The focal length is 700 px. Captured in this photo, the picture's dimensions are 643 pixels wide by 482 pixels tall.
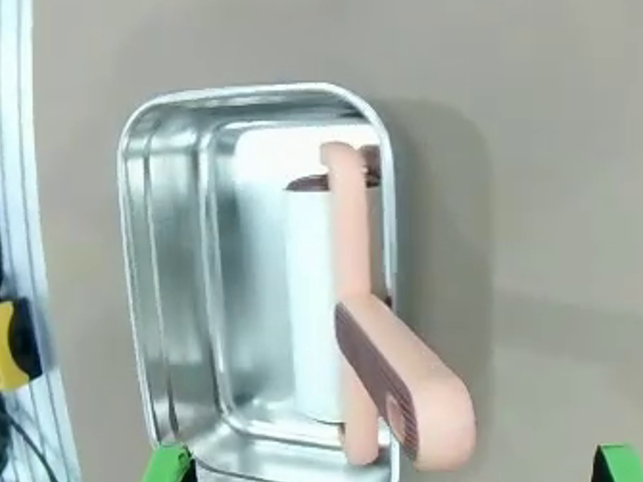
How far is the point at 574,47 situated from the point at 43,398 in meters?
0.584

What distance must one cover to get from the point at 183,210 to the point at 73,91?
0.112 meters

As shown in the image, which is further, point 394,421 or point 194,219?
point 194,219

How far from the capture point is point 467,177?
29.8 cm

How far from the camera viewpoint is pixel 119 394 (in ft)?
1.323

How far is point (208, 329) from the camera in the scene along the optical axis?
35.3cm

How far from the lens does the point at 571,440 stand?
0.297 m

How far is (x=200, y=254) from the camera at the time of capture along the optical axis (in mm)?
349

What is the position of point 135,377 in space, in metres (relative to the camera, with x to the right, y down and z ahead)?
(-0.111, 0.078, 0.395)

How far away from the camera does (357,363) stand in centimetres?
22.7

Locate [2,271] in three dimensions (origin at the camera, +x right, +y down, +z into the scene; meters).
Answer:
(-0.314, 0.026, 0.637)

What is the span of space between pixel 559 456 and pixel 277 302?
0.513 ft

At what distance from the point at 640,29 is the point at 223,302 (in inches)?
9.36

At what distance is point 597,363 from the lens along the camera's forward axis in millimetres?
286

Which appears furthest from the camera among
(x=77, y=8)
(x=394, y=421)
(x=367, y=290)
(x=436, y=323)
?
(x=77, y=8)

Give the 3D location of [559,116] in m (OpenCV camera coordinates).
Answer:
(0.099, -0.054, 0.278)

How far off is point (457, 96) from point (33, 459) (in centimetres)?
60.0

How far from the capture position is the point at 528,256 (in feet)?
0.959

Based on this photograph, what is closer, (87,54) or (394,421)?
(394,421)

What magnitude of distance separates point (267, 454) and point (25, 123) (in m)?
0.412

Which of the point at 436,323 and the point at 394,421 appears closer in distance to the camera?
the point at 394,421

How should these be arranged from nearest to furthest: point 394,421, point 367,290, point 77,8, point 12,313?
point 394,421 < point 367,290 < point 77,8 < point 12,313

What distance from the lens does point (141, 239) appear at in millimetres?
312
